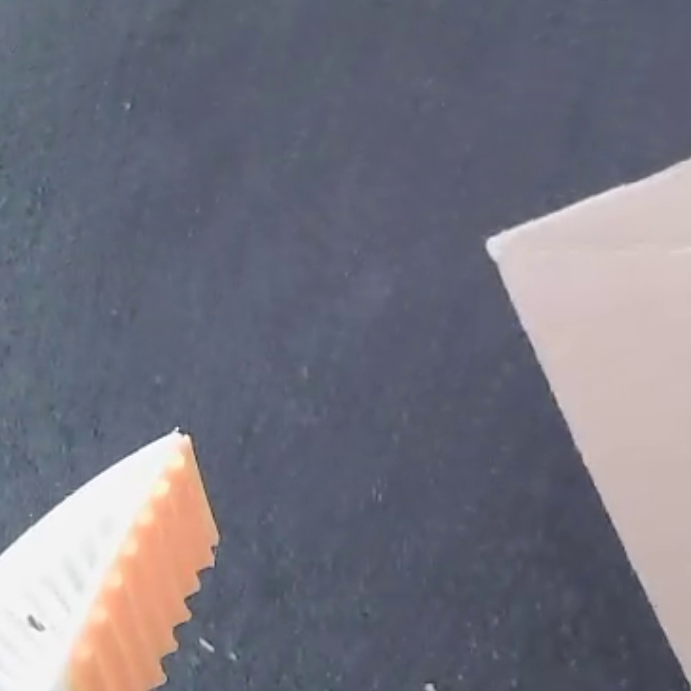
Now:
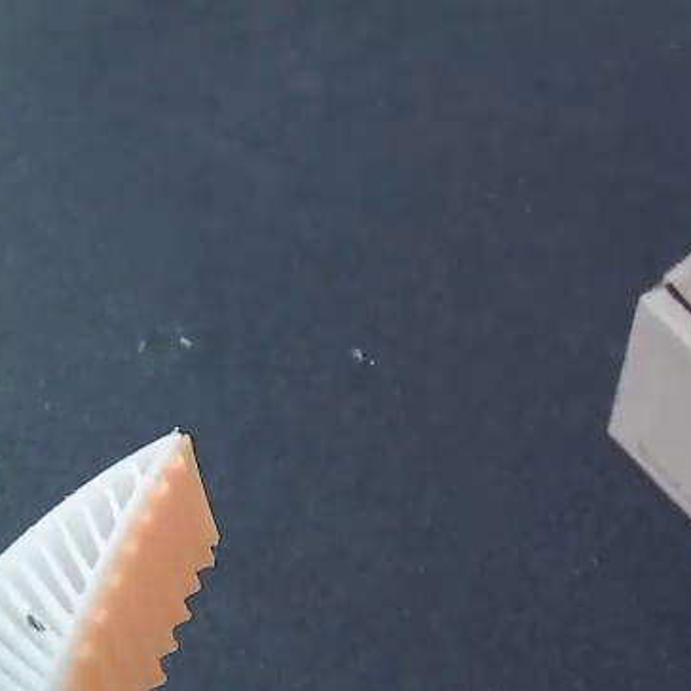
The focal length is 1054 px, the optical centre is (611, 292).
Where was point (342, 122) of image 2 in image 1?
[396, 330]
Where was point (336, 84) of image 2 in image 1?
[389, 269]
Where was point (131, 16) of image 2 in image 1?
[114, 111]
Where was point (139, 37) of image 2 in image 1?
[123, 146]
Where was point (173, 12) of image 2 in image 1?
[170, 116]
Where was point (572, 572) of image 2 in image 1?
out of view
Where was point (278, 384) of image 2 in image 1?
out of view
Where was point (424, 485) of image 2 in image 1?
out of view
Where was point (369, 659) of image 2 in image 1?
out of view
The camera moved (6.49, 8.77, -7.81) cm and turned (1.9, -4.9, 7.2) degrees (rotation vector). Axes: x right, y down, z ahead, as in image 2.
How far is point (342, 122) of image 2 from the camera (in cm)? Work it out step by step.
Same point in image 1: (396, 330)
Lens distortion: too large to triangulate
Depth by eye ≈ 36.7 cm
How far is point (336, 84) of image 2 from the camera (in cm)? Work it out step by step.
Same point in image 1: (389, 269)
Lens distortion: too large to triangulate
Depth by eye ≈ 37.5 cm
